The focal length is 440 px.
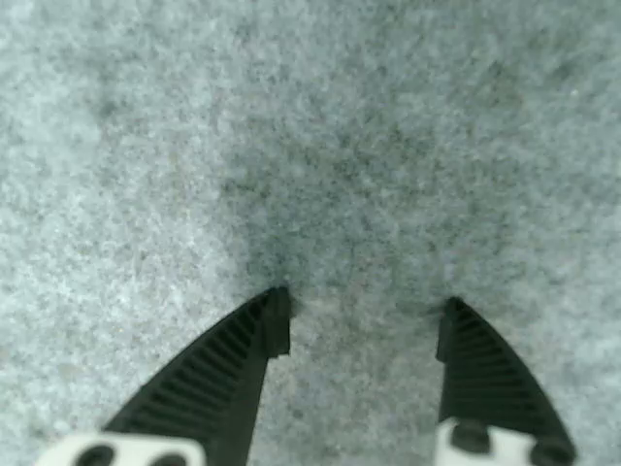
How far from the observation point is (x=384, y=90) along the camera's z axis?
9.1 cm

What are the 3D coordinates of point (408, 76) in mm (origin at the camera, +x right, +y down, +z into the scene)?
(20, -32, 90)

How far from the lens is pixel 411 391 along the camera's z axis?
0.409 feet

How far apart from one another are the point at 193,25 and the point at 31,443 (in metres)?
0.128

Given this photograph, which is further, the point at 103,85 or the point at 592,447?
the point at 592,447

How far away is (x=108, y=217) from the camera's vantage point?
102 millimetres

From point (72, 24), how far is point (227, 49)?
3.0cm

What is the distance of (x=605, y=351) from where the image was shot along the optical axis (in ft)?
0.393

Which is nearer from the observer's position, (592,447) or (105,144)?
(105,144)

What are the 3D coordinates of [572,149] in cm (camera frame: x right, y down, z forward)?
(5.8, -1.9, 9.6)

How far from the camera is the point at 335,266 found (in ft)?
0.353

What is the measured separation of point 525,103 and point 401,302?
0.176ft

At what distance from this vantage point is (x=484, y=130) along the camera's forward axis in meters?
0.094

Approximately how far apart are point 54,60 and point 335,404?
10.9 centimetres

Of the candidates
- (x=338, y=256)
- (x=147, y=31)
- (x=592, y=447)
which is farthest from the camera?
(x=592, y=447)

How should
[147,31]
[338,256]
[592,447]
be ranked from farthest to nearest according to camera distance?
[592,447] → [338,256] → [147,31]

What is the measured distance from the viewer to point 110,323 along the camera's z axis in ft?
0.372

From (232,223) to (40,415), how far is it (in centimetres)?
8.4

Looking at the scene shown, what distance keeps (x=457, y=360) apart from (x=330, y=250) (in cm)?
3.7

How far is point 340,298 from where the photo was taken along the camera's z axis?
0.366ft

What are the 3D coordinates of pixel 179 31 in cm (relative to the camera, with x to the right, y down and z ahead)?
(-2.5, -4.0, 8.6)

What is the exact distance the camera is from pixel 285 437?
131mm

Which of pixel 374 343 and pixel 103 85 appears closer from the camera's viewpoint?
pixel 103 85
